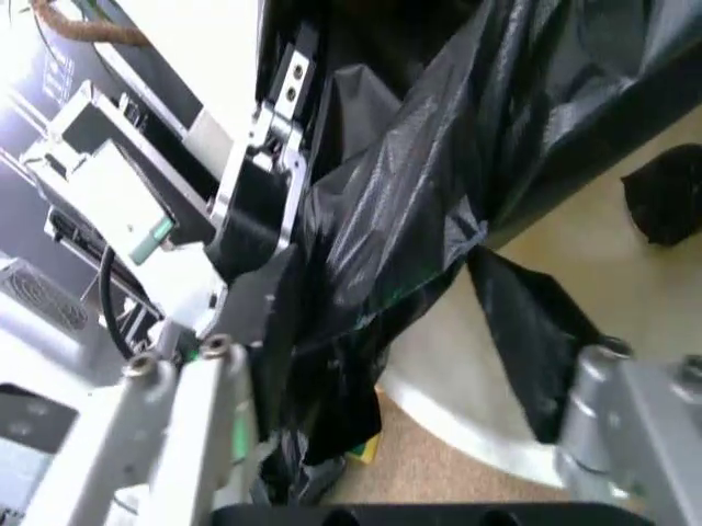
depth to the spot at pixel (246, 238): 18.4 cm
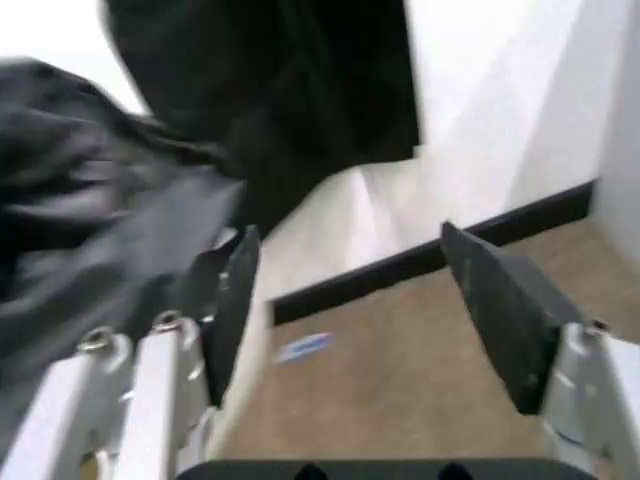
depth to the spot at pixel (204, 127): 38.4 cm
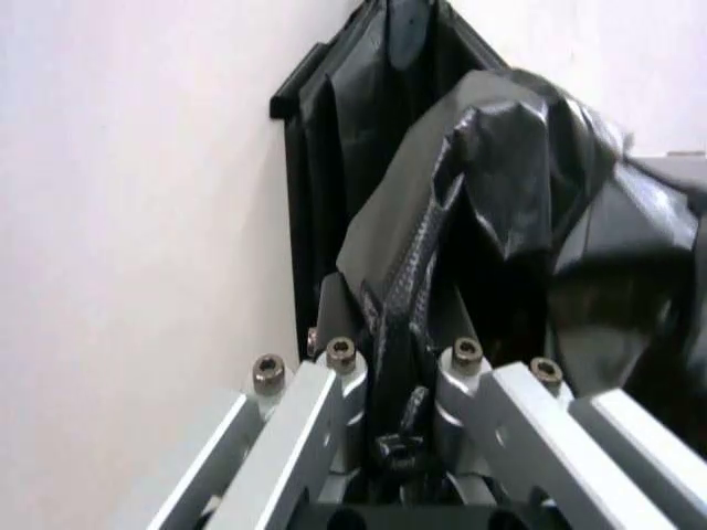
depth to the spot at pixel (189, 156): 35.9 cm
